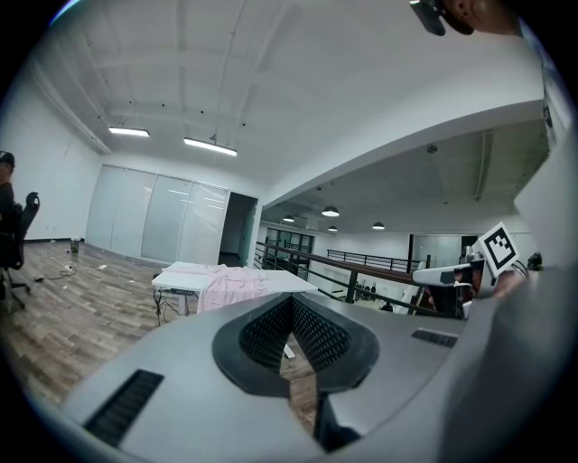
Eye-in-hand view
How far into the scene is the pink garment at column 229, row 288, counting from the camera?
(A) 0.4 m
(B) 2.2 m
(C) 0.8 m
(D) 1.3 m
(C)
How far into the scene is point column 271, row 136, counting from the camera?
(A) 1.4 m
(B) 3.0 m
(B)
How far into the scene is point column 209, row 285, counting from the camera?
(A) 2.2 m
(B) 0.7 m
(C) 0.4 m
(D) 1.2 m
(B)
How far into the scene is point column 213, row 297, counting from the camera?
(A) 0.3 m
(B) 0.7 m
(B)
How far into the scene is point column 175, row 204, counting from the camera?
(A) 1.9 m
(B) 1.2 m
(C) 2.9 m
(C)
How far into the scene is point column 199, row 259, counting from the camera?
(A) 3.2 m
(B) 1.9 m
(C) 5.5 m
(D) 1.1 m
(A)
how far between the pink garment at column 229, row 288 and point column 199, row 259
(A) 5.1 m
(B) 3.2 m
(B)
